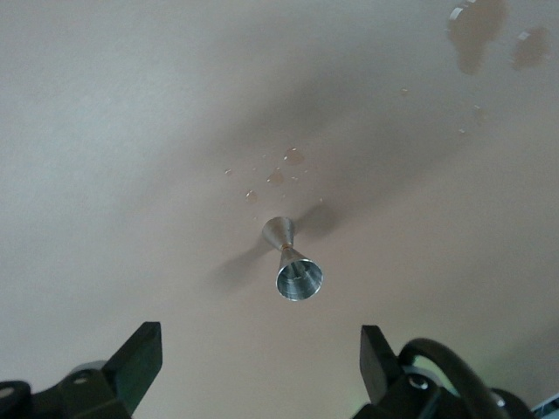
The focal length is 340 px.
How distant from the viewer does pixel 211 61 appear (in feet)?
1.16

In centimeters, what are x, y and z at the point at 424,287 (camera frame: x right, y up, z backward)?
(22.6, -11.8, -53.3)

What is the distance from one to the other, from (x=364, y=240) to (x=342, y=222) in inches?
1.84

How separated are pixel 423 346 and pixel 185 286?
0.38 m

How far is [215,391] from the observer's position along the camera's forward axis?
0.53 m

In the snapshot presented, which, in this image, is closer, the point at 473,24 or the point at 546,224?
the point at 473,24

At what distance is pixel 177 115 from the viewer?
368 mm

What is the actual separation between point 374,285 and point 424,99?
0.27 m

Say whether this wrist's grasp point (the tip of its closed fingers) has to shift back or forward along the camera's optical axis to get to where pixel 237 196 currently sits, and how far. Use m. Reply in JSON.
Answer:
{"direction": "forward", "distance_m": 0.252}

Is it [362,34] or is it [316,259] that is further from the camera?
[316,259]

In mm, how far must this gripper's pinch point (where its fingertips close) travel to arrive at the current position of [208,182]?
269

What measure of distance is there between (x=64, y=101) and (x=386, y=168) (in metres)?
0.38

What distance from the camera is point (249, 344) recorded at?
506 mm

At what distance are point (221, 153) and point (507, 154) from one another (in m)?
0.40

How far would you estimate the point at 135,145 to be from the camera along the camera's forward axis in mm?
371

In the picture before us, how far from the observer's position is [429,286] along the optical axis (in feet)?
1.75

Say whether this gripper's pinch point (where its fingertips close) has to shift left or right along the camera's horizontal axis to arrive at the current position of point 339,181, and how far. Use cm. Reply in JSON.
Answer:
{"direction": "right", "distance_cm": 8.4}

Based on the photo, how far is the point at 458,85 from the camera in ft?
1.38

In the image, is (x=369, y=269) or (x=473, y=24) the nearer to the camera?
(x=473, y=24)

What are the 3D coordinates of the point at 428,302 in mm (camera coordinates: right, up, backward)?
(237, -145, -546)

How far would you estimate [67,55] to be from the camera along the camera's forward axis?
0.33m

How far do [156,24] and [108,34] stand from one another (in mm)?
47

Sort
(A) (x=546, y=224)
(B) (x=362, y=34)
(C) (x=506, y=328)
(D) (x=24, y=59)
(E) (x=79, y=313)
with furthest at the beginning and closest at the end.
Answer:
(C) (x=506, y=328) > (A) (x=546, y=224) > (E) (x=79, y=313) > (B) (x=362, y=34) > (D) (x=24, y=59)

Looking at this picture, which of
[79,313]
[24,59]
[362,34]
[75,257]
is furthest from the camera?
[79,313]

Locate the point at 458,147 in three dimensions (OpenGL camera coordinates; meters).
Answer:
(0.237, 0.088, -0.453)

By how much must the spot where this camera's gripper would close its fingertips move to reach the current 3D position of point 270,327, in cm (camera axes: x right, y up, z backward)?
(-0.7, -10.8, -33.8)

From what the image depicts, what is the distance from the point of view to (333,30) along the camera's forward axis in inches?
14.45
